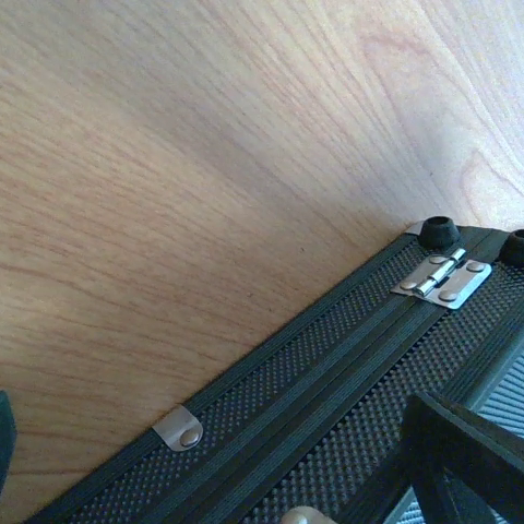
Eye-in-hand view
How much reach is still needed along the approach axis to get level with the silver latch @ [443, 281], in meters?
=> approximately 0.064 meters
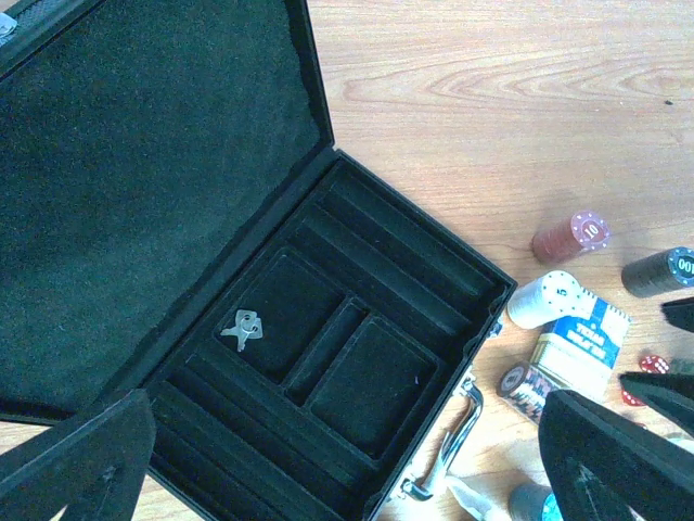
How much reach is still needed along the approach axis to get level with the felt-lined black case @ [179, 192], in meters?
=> approximately 0.198 meters
